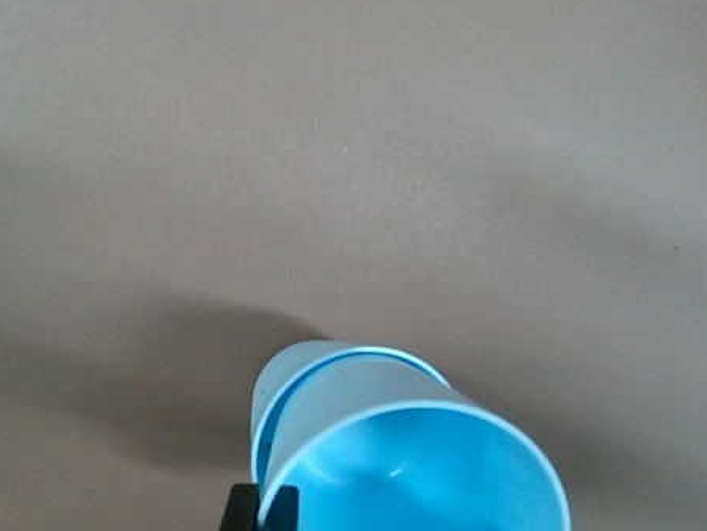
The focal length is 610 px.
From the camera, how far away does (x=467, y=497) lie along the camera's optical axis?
7.52 inches

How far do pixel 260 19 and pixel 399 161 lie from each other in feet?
0.272

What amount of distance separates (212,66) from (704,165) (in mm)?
239

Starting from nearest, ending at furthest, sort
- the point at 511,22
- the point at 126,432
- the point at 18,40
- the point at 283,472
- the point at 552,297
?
the point at 283,472 → the point at 18,40 → the point at 126,432 → the point at 511,22 → the point at 552,297

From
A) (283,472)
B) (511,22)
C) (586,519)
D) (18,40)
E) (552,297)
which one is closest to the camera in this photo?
(283,472)

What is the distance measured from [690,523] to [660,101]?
8.98 inches

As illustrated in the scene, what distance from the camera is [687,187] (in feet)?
1.028

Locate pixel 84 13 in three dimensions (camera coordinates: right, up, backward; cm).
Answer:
(-10.5, 9.8, -23.6)

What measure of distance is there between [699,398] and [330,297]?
21.0 centimetres

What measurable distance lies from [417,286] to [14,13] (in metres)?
0.199

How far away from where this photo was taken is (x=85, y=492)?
0.846 ft

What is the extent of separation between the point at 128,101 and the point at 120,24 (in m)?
0.029

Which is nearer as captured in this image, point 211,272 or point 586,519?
point 211,272

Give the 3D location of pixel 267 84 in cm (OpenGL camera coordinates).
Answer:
(-3.6, 7.5, -25.7)

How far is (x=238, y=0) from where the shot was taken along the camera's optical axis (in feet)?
0.822

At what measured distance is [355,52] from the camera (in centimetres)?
26.5

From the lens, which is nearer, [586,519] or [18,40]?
[18,40]

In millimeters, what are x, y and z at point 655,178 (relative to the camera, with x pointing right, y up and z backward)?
(145, 41, -308)

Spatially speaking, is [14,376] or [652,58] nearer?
[14,376]

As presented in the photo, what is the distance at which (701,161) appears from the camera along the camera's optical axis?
0.313 meters

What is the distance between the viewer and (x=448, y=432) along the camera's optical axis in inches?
8.28

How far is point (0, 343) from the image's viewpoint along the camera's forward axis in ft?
0.793

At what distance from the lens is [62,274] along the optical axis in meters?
0.245
